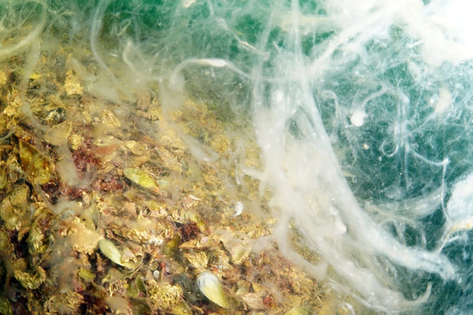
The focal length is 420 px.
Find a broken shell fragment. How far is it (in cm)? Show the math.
Pixel: (115, 254)
Endpoints: (98, 241), (134, 268)
Size in pixels = √((134 - 98)² + (268 - 241)²) = 45 px
Physical size ≈ 5.0 cm
Depth = focal length × physical size / size in pixels = 420 × 5.0 / 45 = 46.7 cm
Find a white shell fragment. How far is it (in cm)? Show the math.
Pixel: (212, 288)
Endpoints: (200, 273), (226, 308)
Size in pixels = √((226 - 200)² + (308 - 273)²) = 44 px
Physical size ≈ 5.0 cm
Depth = focal length × physical size / size in pixels = 420 × 5.0 / 44 = 47.7 cm
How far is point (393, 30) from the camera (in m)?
0.57
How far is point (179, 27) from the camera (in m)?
0.55
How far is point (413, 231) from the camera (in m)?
0.58
